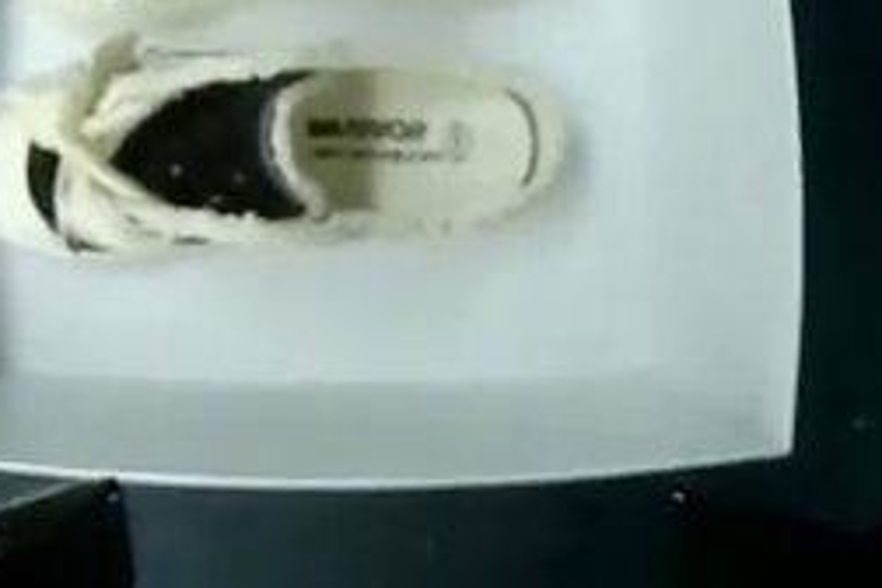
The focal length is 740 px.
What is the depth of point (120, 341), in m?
0.34
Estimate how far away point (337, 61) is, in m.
0.29
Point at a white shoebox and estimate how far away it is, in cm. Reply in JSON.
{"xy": [607, 330], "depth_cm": 34.8}
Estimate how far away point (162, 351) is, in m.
0.35
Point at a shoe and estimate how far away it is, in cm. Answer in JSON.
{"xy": [134, 148], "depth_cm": 27.6}
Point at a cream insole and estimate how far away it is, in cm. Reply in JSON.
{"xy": [397, 145], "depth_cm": 31.7}
